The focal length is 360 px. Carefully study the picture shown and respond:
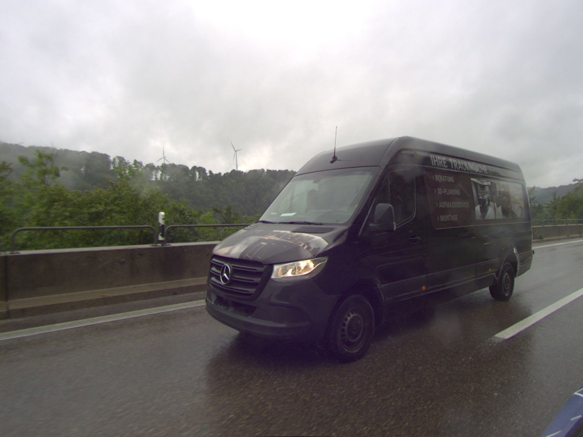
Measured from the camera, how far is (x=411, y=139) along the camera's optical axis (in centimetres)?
478

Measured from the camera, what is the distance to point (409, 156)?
15.2 feet

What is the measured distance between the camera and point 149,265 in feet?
23.4

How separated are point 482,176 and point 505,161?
1.11 m

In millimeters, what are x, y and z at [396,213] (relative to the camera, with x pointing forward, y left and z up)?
(3944, -1149, 57)

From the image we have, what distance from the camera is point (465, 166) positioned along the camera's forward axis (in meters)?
5.63

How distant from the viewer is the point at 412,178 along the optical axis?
5018 mm

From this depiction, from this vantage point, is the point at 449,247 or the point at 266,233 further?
the point at 449,247

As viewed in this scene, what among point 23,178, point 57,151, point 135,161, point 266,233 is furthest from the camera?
point 23,178

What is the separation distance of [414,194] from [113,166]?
1370 centimetres

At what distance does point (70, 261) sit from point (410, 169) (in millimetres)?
5709

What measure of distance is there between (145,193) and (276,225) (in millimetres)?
10115

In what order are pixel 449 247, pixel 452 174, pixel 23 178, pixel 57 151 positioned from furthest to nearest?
pixel 23 178 → pixel 57 151 → pixel 452 174 → pixel 449 247

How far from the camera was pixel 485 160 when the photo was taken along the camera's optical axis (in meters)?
6.09

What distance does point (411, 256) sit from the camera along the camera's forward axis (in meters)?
4.19

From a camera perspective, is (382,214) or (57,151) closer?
(382,214)

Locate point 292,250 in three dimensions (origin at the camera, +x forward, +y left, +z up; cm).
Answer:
(367, -2, -31)

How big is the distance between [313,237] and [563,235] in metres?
25.9

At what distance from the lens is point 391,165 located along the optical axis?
4284 mm

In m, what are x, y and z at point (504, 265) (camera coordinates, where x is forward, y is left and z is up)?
(6.26, -3.72, -0.79)

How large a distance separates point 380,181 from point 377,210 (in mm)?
409

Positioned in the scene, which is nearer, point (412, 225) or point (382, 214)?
point (382, 214)

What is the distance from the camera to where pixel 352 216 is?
3760 millimetres
